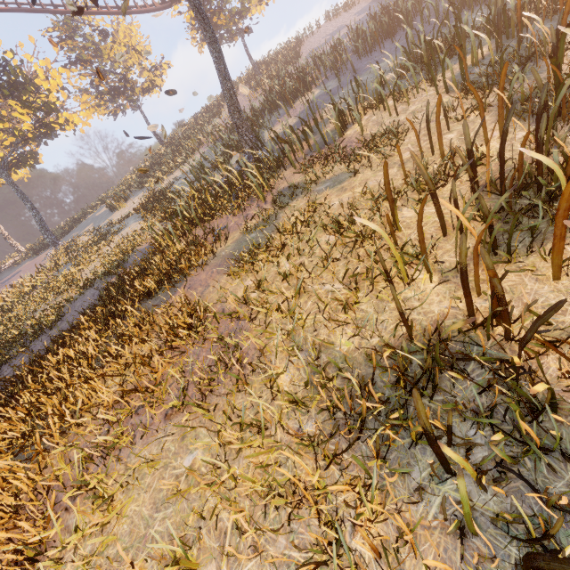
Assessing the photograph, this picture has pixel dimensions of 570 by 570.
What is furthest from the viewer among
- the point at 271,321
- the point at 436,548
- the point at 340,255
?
the point at 340,255

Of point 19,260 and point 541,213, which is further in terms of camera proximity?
point 19,260

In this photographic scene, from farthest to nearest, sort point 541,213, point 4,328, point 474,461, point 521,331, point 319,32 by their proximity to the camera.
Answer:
point 319,32
point 4,328
point 541,213
point 521,331
point 474,461

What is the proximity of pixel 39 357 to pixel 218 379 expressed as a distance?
20.1 ft

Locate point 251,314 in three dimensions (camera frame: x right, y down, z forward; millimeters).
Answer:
(-523, 467, 4461)

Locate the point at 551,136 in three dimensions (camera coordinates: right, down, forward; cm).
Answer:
(360, -200, 384)

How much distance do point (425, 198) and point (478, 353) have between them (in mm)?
1482

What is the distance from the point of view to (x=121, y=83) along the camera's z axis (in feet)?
95.0

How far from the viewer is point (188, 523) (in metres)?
2.80

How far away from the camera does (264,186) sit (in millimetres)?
8695

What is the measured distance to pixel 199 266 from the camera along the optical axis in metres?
6.62

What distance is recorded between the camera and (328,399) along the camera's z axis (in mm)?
2889

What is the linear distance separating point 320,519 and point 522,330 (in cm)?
232

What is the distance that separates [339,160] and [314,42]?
100 ft

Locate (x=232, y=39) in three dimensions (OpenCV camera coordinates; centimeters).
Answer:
(-530, -2497, 2900)

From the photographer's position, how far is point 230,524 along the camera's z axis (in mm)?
2609

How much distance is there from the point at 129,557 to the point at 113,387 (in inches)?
107

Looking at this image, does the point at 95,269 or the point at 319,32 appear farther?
the point at 319,32

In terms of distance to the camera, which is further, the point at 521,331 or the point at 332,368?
the point at 332,368

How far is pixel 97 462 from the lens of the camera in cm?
362

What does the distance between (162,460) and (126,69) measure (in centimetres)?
3947

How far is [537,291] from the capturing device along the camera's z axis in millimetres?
2648

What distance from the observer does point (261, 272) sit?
545cm
